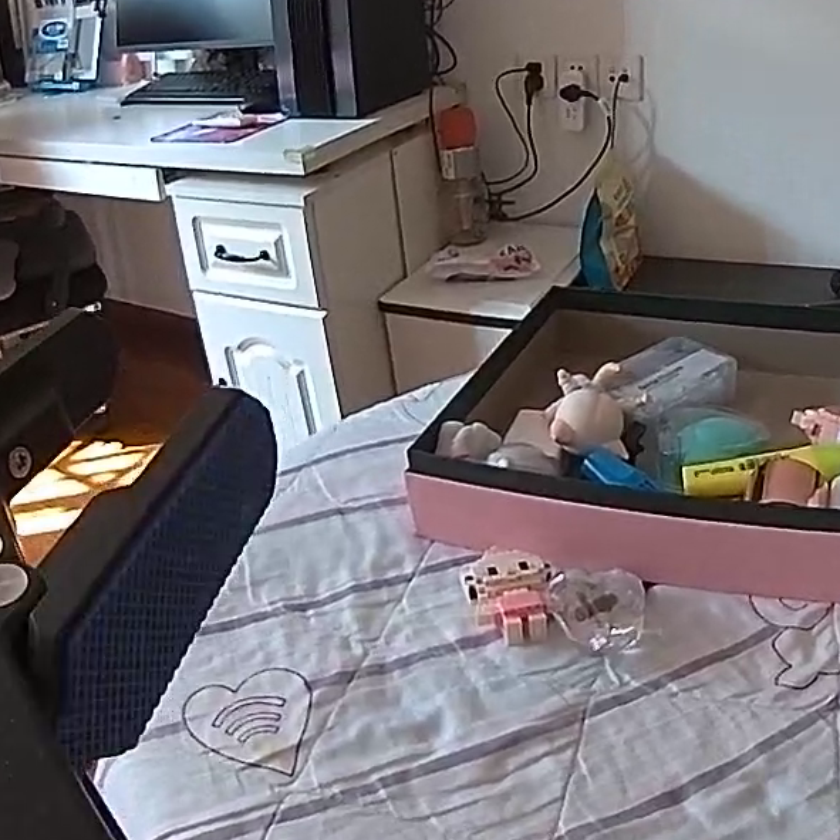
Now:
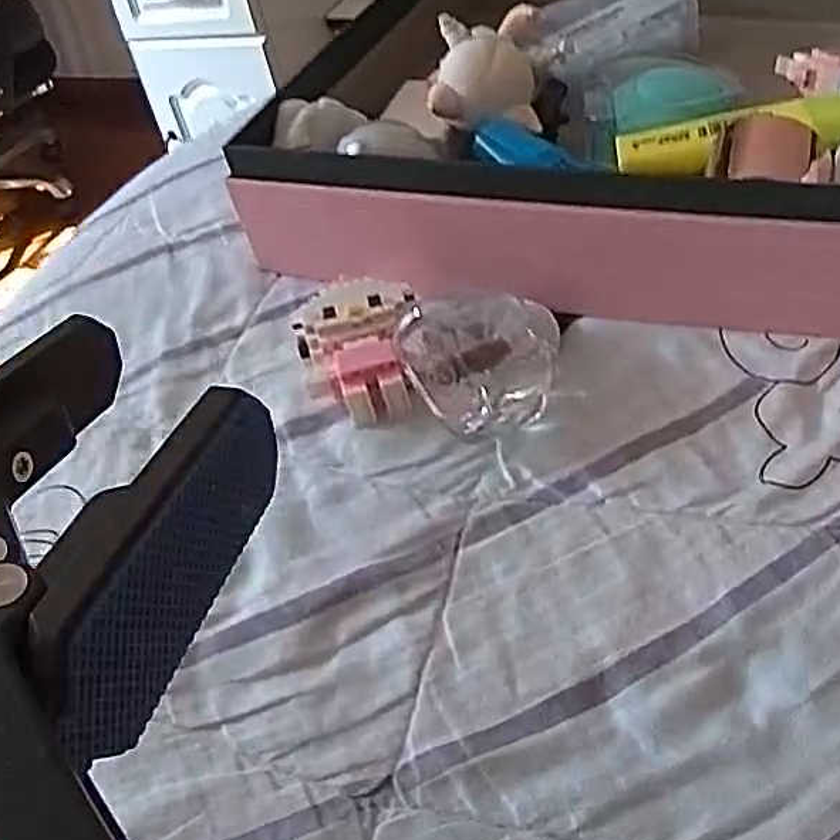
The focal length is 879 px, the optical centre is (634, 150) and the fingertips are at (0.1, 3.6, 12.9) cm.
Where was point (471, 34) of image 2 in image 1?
[578, 384]
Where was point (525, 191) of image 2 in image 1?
[619, 501]
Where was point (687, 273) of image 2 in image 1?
[728, 559]
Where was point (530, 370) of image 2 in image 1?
[630, 615]
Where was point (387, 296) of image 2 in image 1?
[531, 563]
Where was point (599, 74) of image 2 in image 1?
[667, 419]
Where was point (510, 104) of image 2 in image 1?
[608, 439]
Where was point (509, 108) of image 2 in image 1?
[607, 441]
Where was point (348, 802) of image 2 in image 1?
out of view
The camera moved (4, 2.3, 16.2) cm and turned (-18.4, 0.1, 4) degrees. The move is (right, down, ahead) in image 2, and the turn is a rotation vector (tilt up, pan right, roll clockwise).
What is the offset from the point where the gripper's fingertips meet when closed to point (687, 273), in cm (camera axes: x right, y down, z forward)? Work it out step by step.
Same point in image 1: (728, 559)
Lens distortion: too large to triangulate
Depth by eye ≈ 27.6 cm
Right of the camera = (x − centre x) × depth ÷ focal length = (687 − 634) × 27.6 ÷ 879 = 1.7 cm
Down from the camera = (y − centre y) × depth ÷ focal length = (273 − 150) × 27.6 ÷ 879 = 3.9 cm
Offset = (right, down, depth) − fingertips = (1.7, 3.9, 27.6) − (0.1, 3.6, 12.9) = (1.6, 0.3, 14.7) cm
Is that point where the fingertips would close? no
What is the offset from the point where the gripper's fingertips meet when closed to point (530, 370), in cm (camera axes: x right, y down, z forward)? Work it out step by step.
Same point in image 1: (630, 615)
Lens distortion: noticeable, but triangulation still works here
Without the rotation = (630, 615) rotated by (18.4, -0.1, -4) degrees = (649, 296)
Shift in x = 649 − 530 = 119 px
Pixels from centre = 649 − 634 = 15 px
Depth = (focal length × move right − pixels from centre × move ahead) ÷ shift = (879 × 4 − 15 × 16.2) ÷ 119 = (3516 − 243) ÷ 119 = 3273 ÷ 119 = 27.5 cm
Right of the camera ≈ -3.4 cm
Down from the camera ≈ 7.1 cm
Offset = (right, down, depth) − fingertips = (-3.4, 7.1, 27.5) − (0.1, 3.6, 12.9) = (-3.5, 3.5, 14.6) cm
Is that point where the fingertips would close? no
